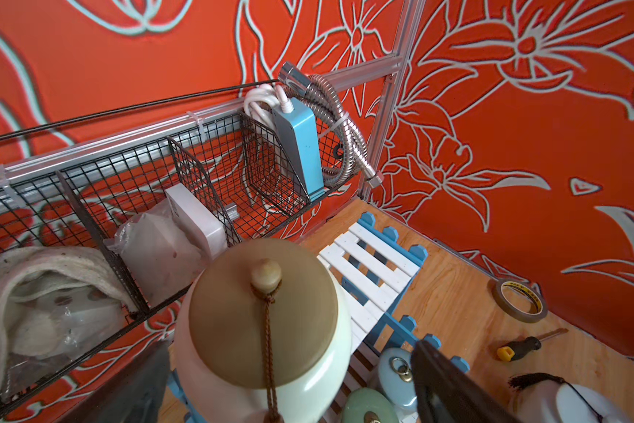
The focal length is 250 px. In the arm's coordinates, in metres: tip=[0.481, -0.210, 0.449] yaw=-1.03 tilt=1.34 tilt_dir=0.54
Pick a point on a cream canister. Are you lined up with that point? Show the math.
Cream canister: pixel (258, 343)
Spot straight below the gripper: (286, 402)
Gap right in the picture ≈ -0.017 m
Gap up in the picture ≈ 0.022 m
Picture right, in the arm's axes = (cos(yaw), sin(yaw)) = (cos(-1.03), sin(-1.03)) = (0.515, -0.857)
Picture up, in the arm's axes = (-sin(yaw), cos(yaw)) = (0.857, 0.515)
Move = gap right · picture right + gap up · picture up = -0.017 · (0.515, -0.857) + 0.022 · (0.857, 0.515) = (0.010, 0.026) m
Goal = tip + move = (0.481, -0.210) + (0.010, 0.026) = (0.491, -0.184) m
Length of the move = √(0.010² + 0.026²) = 0.028 m
Lined up (within 0.02 m)? 0.028 ≥ 0.02, so no
